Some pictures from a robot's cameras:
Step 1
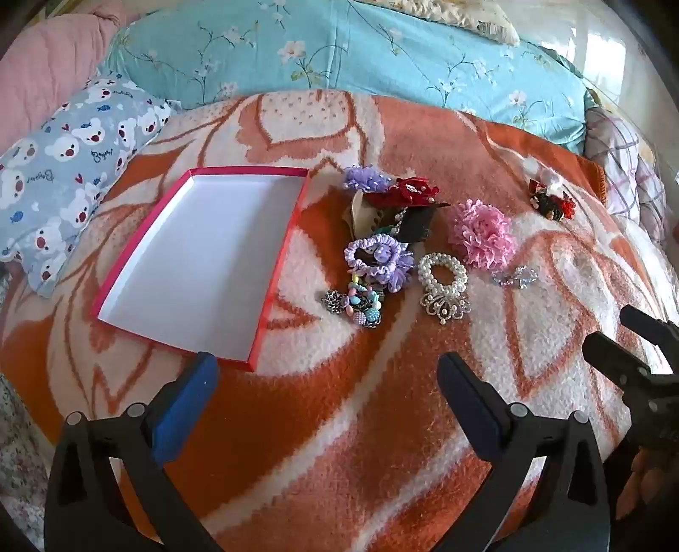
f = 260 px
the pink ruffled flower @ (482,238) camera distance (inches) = 10.1
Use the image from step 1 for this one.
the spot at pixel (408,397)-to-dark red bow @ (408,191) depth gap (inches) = 5.0
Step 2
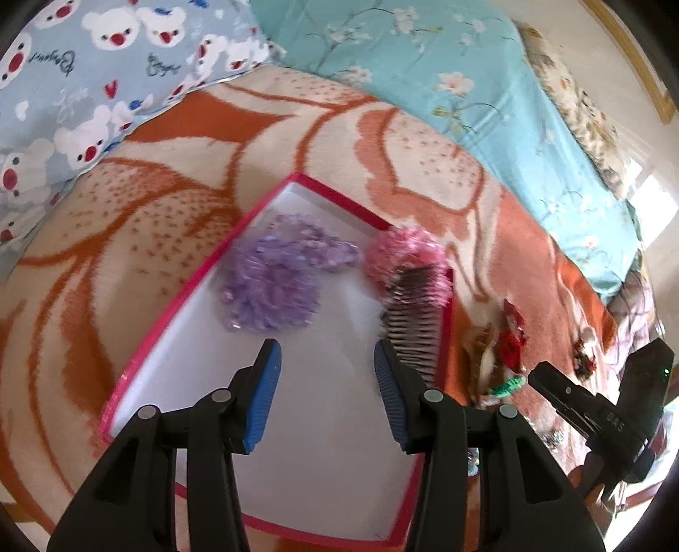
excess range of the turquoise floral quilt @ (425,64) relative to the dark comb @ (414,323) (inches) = 3.3
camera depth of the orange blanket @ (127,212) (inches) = 7.3
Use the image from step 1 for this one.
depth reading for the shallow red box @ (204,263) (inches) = 11.3
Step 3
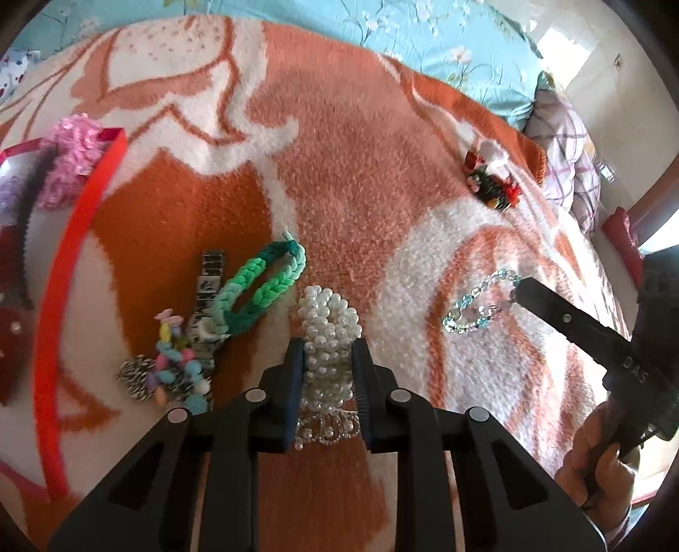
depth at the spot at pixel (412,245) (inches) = 8.3
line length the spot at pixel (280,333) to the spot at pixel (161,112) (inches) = 10.5
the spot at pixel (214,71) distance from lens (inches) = 9.6
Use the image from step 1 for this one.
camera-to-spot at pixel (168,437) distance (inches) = 2.4
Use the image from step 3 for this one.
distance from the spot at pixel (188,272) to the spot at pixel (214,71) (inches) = 11.3
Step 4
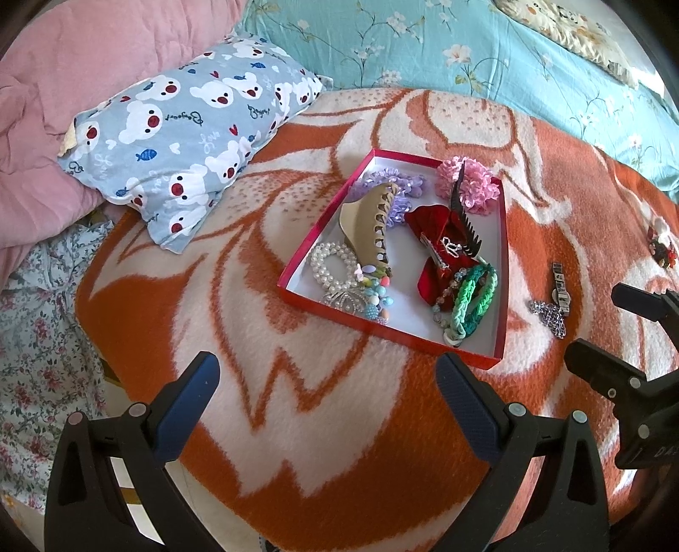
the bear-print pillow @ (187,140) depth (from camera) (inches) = 12.1
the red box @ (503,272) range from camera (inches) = 9.0
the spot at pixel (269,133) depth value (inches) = 18.3
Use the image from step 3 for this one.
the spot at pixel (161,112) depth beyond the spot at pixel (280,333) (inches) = 1.7
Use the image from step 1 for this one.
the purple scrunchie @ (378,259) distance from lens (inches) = 10.9
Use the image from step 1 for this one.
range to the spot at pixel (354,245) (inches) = 10.9
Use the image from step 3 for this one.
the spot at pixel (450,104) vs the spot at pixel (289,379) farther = spot at pixel (450,104)
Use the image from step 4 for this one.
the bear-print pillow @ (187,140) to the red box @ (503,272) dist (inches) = 17.4
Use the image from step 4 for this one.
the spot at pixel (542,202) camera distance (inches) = 12.8
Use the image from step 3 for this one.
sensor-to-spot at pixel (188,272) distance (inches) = 6.6
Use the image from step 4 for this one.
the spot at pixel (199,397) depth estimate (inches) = 3.4
